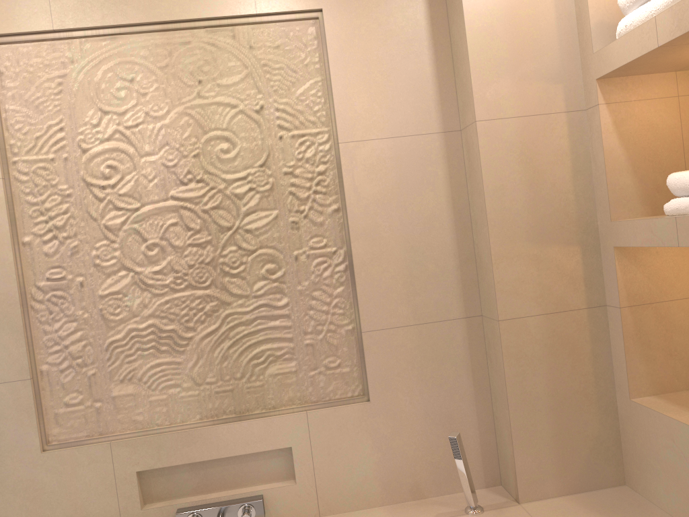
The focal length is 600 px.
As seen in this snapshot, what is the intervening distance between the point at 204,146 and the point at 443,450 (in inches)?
51.6

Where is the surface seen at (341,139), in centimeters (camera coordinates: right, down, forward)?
(-1, -40, 199)

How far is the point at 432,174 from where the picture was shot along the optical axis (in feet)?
6.66

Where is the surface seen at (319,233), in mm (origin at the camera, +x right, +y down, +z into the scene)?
(-83, -83, 2018)

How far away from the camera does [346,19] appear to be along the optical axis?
6.52 feet

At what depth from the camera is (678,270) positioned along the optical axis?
1898 millimetres

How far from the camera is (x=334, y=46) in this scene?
1.98 m

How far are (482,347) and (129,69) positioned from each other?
150 centimetres

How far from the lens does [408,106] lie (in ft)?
6.62

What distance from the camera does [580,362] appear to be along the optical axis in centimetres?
195

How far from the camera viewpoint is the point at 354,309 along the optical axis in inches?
79.7

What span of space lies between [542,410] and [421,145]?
37.9 inches

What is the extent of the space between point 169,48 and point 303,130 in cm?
50

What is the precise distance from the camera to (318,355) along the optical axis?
2.03m

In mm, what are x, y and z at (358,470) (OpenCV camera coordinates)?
(47, 717, 2022)

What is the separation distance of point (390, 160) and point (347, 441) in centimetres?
96

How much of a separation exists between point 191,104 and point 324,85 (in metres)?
0.44

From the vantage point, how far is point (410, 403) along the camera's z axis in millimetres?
2039
